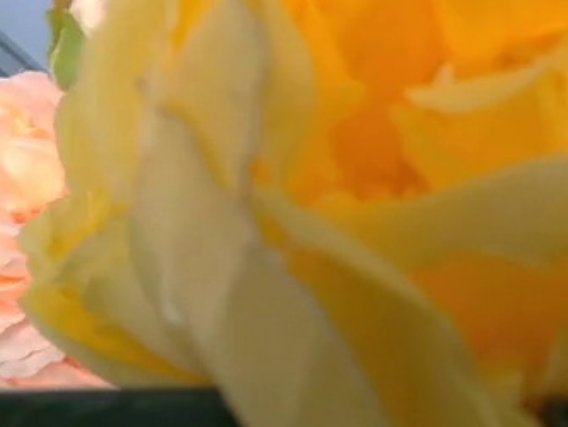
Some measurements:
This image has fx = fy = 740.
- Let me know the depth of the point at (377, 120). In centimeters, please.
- The camera is 7.1 centimetres from the point at (377, 120).
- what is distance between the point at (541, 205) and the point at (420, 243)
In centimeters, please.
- About 1.1 centimetres, straight-line.
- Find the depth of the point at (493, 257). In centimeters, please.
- 6.5 centimetres, roughly.
